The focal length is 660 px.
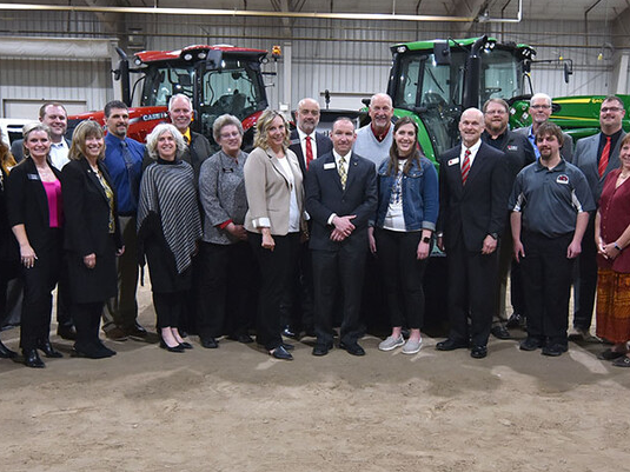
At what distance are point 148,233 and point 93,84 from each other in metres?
16.5

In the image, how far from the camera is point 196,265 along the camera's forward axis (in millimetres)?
4921

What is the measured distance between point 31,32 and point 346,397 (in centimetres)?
1956

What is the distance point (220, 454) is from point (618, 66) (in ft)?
61.8

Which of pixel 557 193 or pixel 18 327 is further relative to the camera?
pixel 18 327

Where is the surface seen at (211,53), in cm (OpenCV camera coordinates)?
(-145, -261, 958)

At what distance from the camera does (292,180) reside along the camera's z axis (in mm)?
4642

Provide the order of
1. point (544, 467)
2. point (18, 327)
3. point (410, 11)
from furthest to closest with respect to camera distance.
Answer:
point (410, 11) → point (18, 327) → point (544, 467)

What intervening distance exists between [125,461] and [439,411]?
1.64 m

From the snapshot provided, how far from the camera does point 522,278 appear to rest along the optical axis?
469cm

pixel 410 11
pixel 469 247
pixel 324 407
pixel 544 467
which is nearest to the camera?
pixel 544 467

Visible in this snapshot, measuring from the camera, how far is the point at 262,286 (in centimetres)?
472

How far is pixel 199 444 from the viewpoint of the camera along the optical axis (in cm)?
333

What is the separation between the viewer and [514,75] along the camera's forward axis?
309 inches

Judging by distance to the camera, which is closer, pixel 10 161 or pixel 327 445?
pixel 327 445

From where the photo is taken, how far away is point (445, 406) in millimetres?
3737

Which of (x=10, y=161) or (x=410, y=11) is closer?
(x=10, y=161)

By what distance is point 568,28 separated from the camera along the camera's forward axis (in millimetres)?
19101

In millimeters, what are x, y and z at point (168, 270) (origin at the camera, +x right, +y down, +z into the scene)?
(-1007, 236, 4803)

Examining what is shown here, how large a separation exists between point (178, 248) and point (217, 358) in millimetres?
804

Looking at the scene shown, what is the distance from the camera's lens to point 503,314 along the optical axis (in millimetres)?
5422

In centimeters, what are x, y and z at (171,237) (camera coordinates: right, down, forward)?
(-98, 0, 472)

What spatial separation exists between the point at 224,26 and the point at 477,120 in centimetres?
1628
